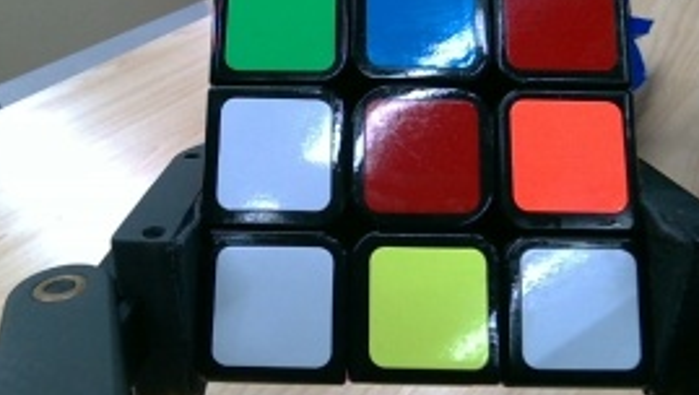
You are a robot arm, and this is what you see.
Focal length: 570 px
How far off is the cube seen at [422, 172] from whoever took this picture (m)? About 0.082 m.
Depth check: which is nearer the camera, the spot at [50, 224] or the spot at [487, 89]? The spot at [487, 89].
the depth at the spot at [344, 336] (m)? About 0.081 m.
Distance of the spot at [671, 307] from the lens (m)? About 0.076 m.
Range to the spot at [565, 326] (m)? About 0.080 m.
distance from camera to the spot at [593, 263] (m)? About 0.081 m.
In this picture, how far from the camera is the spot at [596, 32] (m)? About 0.082 m.
